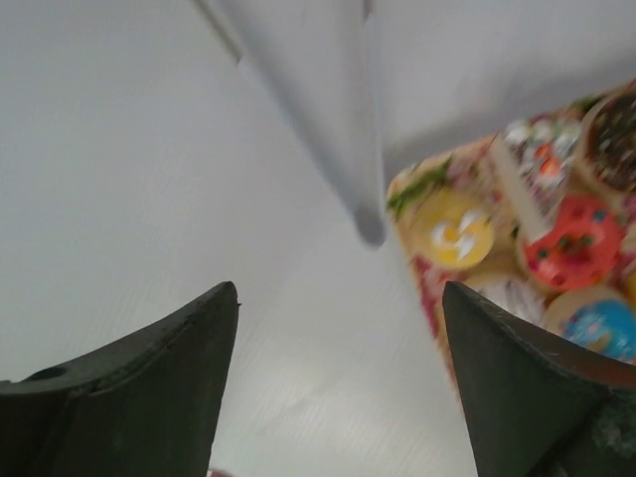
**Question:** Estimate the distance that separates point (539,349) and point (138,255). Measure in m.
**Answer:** approx 0.289 m

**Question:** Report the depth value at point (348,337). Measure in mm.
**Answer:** It's roughly 324 mm from the lens.

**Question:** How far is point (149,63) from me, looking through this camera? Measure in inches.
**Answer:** Its depth is about 11.3 in.

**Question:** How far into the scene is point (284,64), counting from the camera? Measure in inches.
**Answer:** About 11.2 in.

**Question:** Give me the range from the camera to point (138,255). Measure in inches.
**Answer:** Estimated at 12.4 in.

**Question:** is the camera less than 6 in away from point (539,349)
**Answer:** yes

